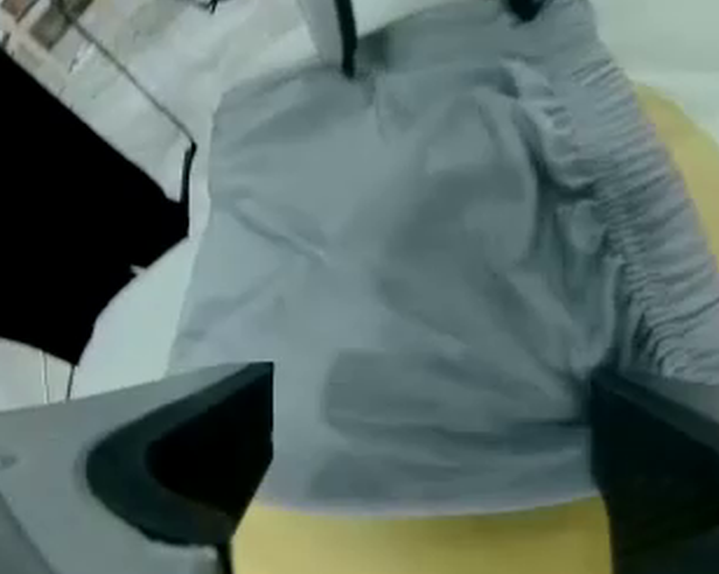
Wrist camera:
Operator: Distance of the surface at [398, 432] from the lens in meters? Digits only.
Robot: 0.12
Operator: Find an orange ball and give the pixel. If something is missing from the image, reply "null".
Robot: null
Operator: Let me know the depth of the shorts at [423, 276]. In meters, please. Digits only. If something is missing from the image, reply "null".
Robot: 0.12
